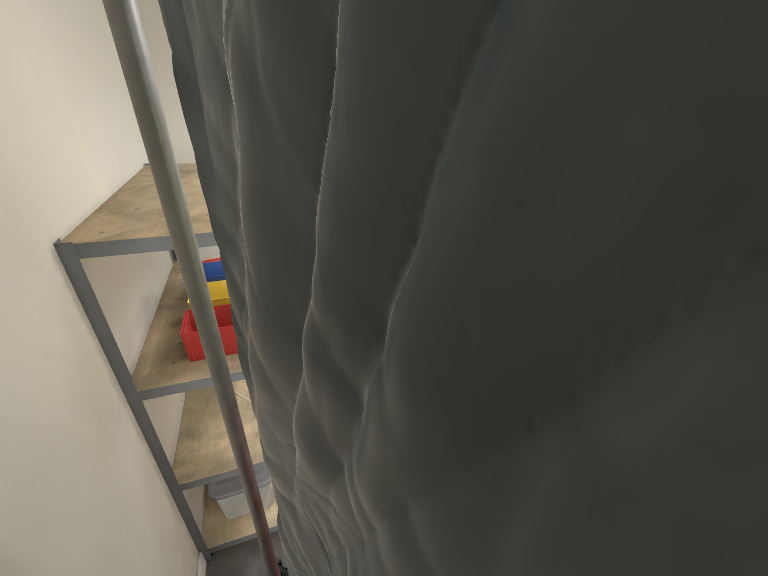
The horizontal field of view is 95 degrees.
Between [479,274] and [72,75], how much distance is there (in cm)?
150.4

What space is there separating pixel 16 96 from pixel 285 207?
0.99 meters

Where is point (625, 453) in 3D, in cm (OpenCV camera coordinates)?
(7.5, 5.2, 10.9)

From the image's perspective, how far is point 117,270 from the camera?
3.867 ft

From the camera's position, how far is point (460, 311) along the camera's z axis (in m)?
0.13

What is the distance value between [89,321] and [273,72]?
3.489 ft

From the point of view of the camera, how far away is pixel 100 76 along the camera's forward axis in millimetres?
1279

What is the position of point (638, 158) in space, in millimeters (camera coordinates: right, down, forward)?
(59, -30, 81)

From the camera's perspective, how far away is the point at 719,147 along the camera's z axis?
2.89 inches

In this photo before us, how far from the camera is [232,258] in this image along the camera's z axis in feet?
1.52

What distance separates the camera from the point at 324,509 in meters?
0.47

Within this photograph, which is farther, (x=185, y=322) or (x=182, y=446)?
(x=182, y=446)

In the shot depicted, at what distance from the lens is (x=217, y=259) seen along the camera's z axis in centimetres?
178.5

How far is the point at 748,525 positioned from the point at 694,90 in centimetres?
10.1

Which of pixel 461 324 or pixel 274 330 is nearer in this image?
pixel 461 324

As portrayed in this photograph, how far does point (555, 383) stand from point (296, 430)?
320 millimetres

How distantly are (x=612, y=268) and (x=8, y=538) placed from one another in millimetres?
958

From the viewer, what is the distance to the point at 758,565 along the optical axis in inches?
3.37

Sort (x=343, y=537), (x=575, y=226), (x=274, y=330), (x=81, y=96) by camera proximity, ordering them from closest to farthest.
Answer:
1. (x=575, y=226)
2. (x=274, y=330)
3. (x=343, y=537)
4. (x=81, y=96)

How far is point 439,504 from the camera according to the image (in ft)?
0.68

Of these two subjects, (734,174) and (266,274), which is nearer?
(734,174)

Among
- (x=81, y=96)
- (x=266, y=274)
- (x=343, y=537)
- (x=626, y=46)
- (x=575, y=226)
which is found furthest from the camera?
(x=81, y=96)

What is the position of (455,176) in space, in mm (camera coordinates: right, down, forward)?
(24, -37, 116)
